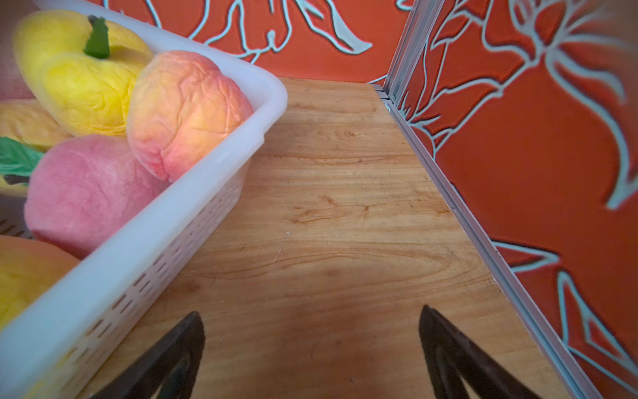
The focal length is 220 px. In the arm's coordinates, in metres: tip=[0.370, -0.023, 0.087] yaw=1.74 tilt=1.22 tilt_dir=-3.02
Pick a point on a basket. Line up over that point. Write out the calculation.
Basket: at (144, 235)
Where the gripper would land: (297, 357)
Gap right in the picture ≈ -0.064 m
Gap up in the picture ≈ 0.015 m
Picture right, in the arm's axes = (cos(yaw), sin(yaw)) = (cos(1.74), sin(1.74)) = (-0.168, 0.986)
Picture up, in the arm's axes = (-sin(yaw), cos(yaw)) = (-0.986, -0.168)
Move = gap right × picture right + gap up × picture up = -0.064 × (-0.168, 0.986) + 0.015 × (-0.986, -0.168) = (-0.004, -0.066) m
Target = tip + move = (0.370, -0.023) + (-0.004, -0.066) = (0.366, -0.089) m
Length of the move = √((-0.004)² + (-0.066)²) = 0.066 m
Lined up to begin with (within 0.02 m)? 0.066 ≥ 0.02, so no
